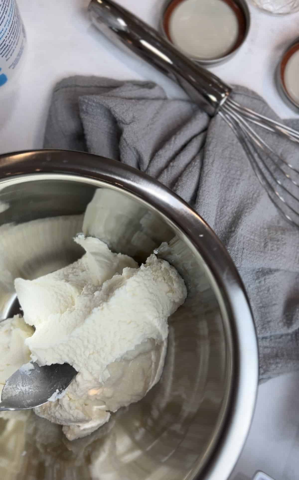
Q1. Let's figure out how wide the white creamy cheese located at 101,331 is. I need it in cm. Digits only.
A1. 10.3

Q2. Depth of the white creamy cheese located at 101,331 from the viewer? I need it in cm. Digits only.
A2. 38.6

